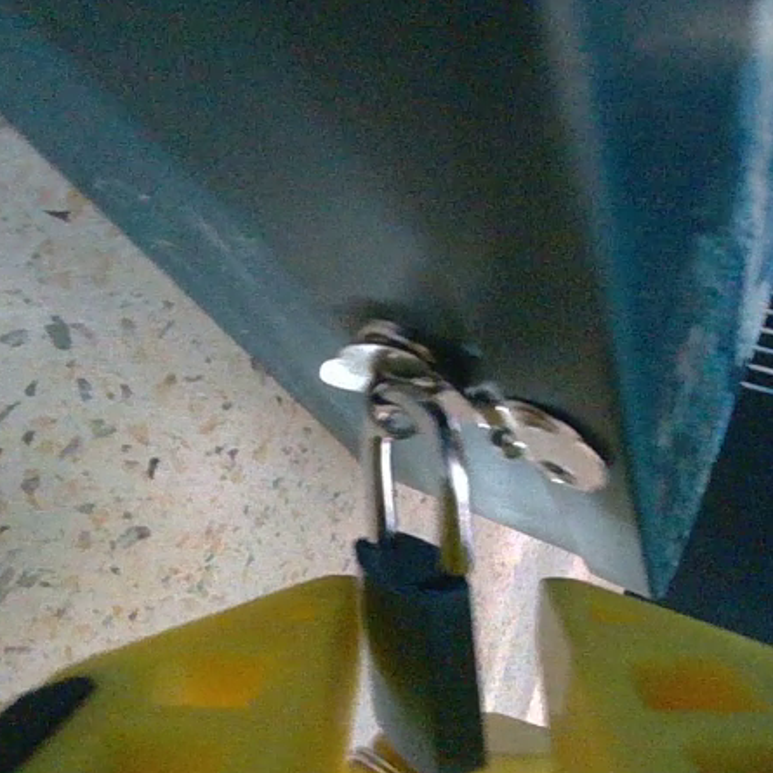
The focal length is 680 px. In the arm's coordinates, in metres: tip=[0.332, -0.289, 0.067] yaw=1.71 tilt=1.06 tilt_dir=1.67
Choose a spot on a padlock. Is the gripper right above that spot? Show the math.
Padlock: at (421, 643)
Spot straight below the gripper: (175, 487)
Gap right in the image ≈ -0.013 m (measured in the arm's xy plane; from this camera angle, the point appears right of the landing spot)
Gap up in the image ≈ 0.010 m (measured in the arm's xy plane; from this camera angle, the point appears below the landing spot)
Image right, in the arm's axes = (cos(yaw), sin(yaw)) = (cos(1.71), sin(1.71)) = (-0.139, 0.990)
Image up, in the arm's axes = (-sin(yaw), cos(yaw)) = (-0.990, -0.139)
Move = gap right * image right + gap up * image up = -0.013 * (-0.139, 0.990) + 0.010 * (-0.990, -0.139) = (-0.008, -0.014) m
Goal = tip + move = (0.332, -0.289) + (-0.008, -0.014) = (0.324, -0.303) m
Length of the move = sqrt((-0.008)^2 + (-0.014)^2) = 0.016 m
Lined up (within 0.02 m)? 0.016 < 0.02, so yes
